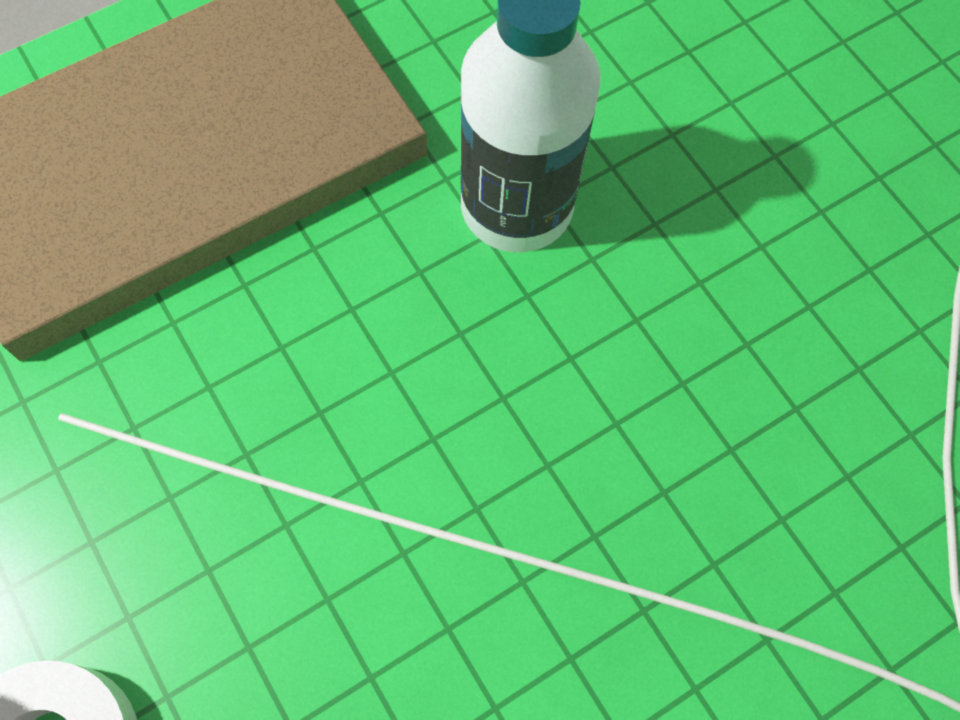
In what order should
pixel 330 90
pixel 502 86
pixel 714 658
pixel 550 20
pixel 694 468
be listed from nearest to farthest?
pixel 550 20
pixel 502 86
pixel 714 658
pixel 694 468
pixel 330 90

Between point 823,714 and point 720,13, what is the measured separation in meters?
0.356

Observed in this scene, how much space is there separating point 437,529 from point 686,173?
21.8 cm

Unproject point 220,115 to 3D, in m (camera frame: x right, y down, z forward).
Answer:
(-0.125, -0.118, 0.491)

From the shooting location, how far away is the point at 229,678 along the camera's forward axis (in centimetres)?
42.0

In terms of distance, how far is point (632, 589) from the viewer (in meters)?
0.433

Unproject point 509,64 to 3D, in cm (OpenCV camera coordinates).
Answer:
(1.1, -11.1, 38.2)

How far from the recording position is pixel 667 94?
527 mm

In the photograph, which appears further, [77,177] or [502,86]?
[77,177]

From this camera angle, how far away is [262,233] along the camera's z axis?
487 mm

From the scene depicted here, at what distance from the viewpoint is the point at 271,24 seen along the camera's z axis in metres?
0.511

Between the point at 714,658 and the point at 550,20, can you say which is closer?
the point at 550,20

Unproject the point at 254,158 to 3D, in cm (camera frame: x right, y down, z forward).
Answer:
(-10.7, -9.6, 48.3)

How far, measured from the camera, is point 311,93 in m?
0.497

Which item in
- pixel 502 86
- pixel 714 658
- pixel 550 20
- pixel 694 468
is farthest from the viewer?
pixel 694 468

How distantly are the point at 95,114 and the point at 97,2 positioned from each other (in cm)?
134.4

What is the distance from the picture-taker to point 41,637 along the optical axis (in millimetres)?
424

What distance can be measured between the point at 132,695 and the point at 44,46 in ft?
1.089

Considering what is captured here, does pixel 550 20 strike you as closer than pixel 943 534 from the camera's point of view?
Yes

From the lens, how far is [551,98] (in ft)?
1.276

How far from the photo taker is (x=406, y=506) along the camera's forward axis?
447 mm

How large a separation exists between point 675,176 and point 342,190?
6.52 inches

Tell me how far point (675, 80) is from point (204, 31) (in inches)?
9.50
